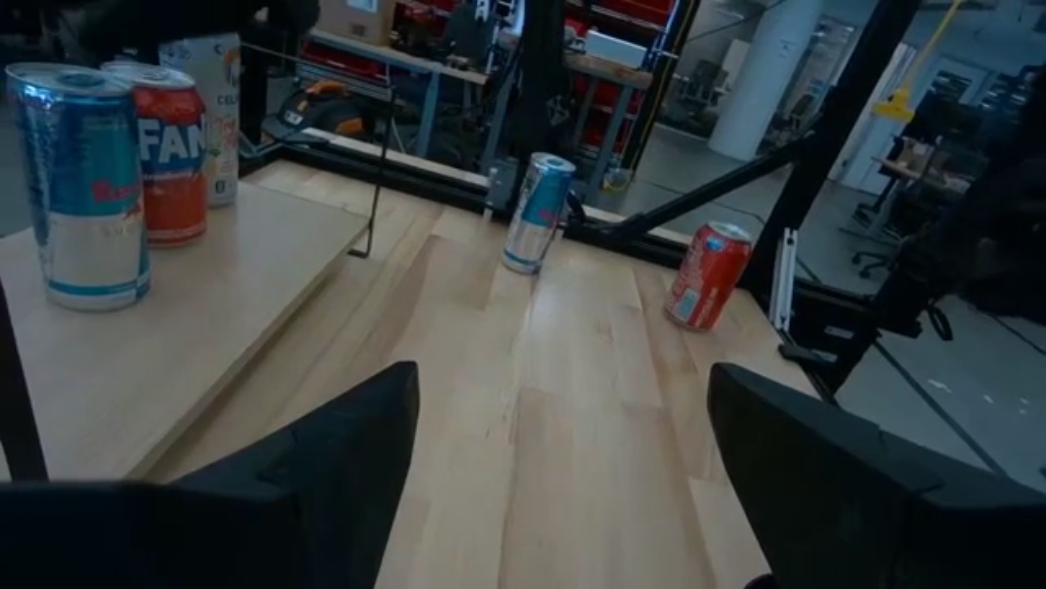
If the red can located at [721, 246] and the white can located at [205, 56] were accidentally swapped, on which side of the red can located at [721, 246] would the white can located at [205, 56] then be, left or right?

Right.

Cutting the photo along a vertical line between the white can located at [205, 56] and the red can located at [721, 246], which half, right or left, would the white can located at [205, 56] end up in?

Left.

